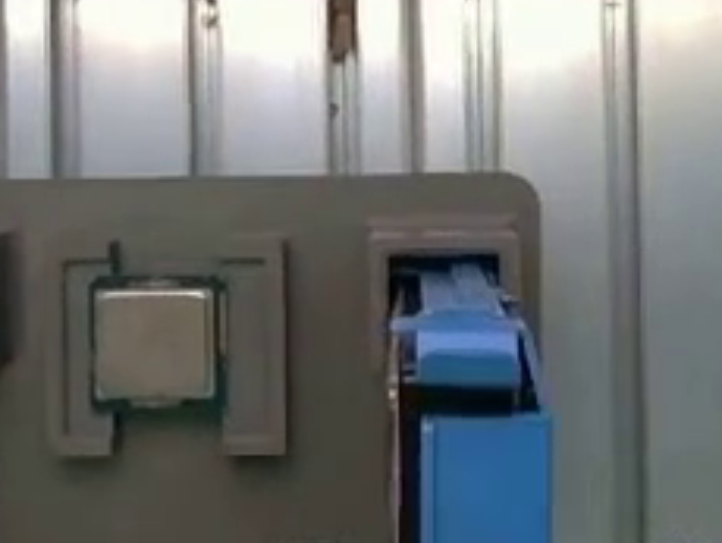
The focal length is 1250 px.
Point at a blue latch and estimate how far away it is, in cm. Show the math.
Position in the image: (469, 353)
Edge pixels: (418, 431), (549, 416)
Size in the image = √((549 - 418)² + (431 - 416)²) = 132 px
Actual size ≈ 2.1 cm
Depth = focal length · actual size / size in the image = 1250 · 2.1 / 132 = 19.9 cm
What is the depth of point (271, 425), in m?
0.34
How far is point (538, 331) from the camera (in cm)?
35.2
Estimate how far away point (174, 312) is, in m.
0.34
